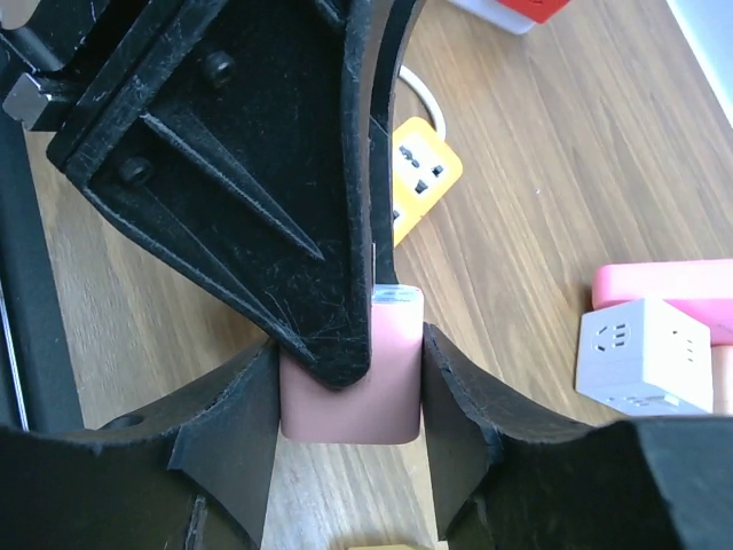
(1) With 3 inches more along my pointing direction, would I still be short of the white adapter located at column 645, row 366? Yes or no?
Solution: No.
